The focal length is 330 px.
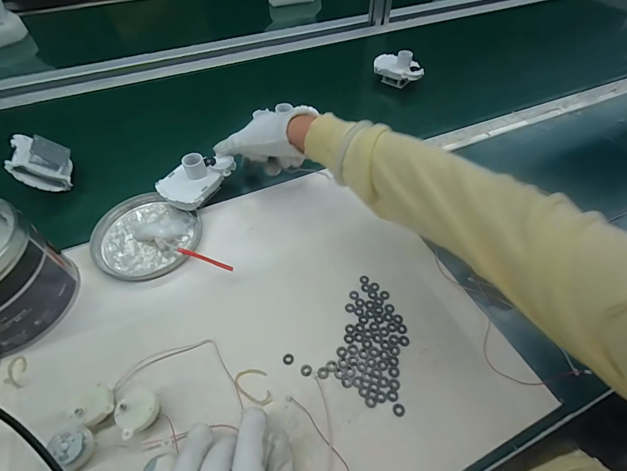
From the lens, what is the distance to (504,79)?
1.247 m

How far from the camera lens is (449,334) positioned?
342 mm

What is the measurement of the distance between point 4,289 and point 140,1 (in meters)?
1.039

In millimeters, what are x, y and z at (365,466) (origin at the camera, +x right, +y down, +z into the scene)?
(43, 191, 271)

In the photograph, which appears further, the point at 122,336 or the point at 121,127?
the point at 121,127

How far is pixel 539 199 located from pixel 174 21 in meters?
1.214

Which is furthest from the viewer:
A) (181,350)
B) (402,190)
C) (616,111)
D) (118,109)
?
(118,109)

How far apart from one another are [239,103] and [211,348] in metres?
0.783

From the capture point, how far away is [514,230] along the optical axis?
0.228 m

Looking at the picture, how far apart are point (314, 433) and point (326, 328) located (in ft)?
0.314

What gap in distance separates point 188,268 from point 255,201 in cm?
13.0

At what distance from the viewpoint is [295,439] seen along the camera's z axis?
11.16 inches

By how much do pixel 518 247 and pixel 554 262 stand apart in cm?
2.4

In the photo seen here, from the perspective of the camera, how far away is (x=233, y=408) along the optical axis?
298mm

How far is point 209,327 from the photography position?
34.3 cm

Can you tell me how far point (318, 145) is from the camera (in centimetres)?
34.0

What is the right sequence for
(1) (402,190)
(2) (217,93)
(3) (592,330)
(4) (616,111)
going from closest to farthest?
(3) (592,330) < (1) (402,190) < (4) (616,111) < (2) (217,93)

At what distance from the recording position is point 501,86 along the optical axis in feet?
4.194

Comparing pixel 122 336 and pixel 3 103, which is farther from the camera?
pixel 3 103

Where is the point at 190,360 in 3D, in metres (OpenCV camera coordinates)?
(-0.121, 0.123, 0.323)

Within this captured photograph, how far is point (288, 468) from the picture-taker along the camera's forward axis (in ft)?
0.814

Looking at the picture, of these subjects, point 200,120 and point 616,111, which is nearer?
point 616,111

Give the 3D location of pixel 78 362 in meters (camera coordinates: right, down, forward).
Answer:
(-0.230, 0.124, 0.320)
